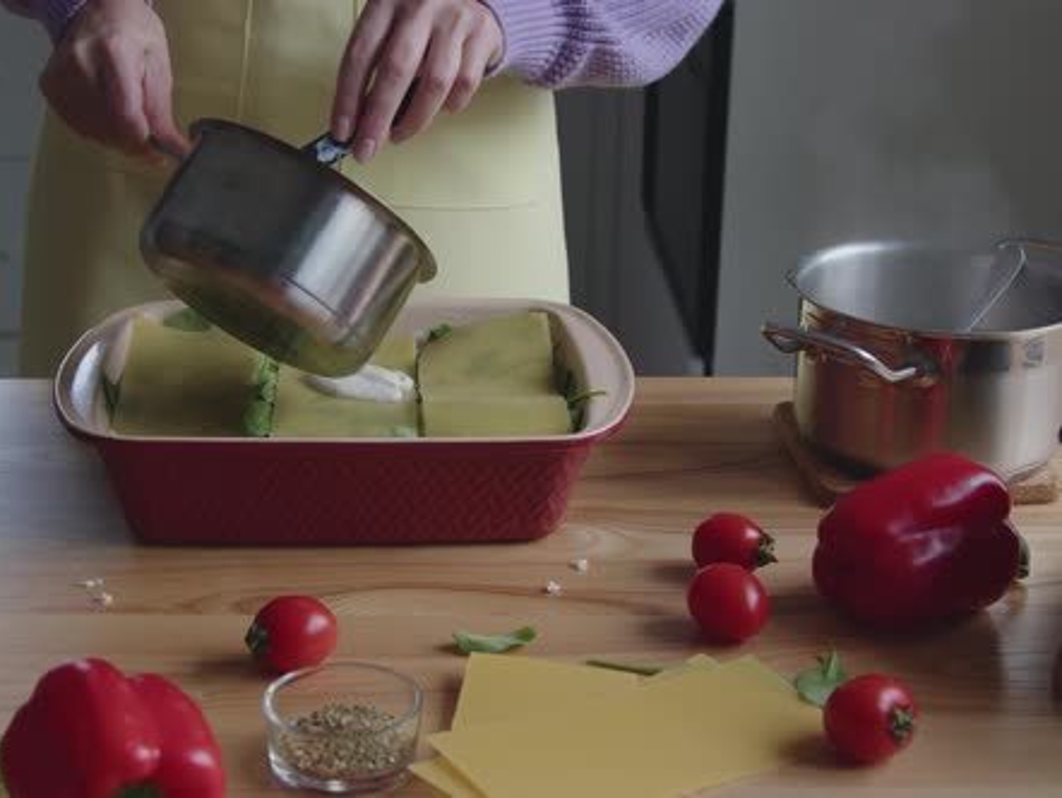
Report the depth value at the stainless steel pot at (282, 248). Answer in a sentence. The camera is separated from the stainless steel pot at (282, 248) by 1.32m.
Which has the lower depth value, the red baking dish or the red tomato at (870, 717)? Answer in a sentence. Comparing how far the red baking dish and the red tomato at (870, 717) are from the camera, the nearer is the red tomato.
How far from the red bell pepper at (919, 544) is the red baking dish at (347, 465)? Answer in a sentence. The red bell pepper at (919, 544) lies at a distance from the red baking dish at (347, 465) of about 0.30m.
Give me the depth of the point at (1031, 462). Answer in a sentence. From the lens, the point at (1031, 462) is about 1.53m away.
Estimate the true distance between the stainless steel pot at (282, 248) and the red tomato at (870, 717). Answer in a sentence. Going straight from the stainless steel pot at (282, 248) to the red tomato at (870, 717) covers 0.36m.
From where this photo was taken, how far away is the red bell pepper at (919, 544)? Answer in a sentence. The estimated depth of the red bell pepper at (919, 544) from the camera is 1.40m.
So how far away from us is the point at (755, 467) in this picture? Answer in a sentence. The range from the camera to the point at (755, 467) is 1.60m.
